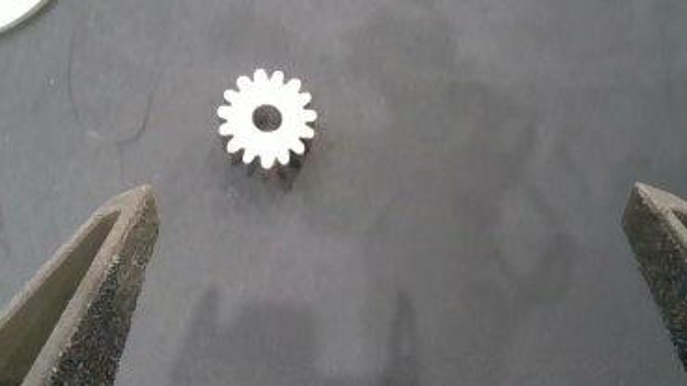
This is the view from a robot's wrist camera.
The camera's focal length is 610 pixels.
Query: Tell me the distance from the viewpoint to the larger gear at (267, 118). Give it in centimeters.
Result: 32.2 cm
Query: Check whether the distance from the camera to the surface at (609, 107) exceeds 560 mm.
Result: No
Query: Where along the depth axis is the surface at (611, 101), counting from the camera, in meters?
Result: 0.364 m
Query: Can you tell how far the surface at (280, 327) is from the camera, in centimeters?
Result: 32.0 cm
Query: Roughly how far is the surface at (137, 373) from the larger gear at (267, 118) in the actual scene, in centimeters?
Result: 15.0 cm
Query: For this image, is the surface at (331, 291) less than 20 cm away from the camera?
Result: No
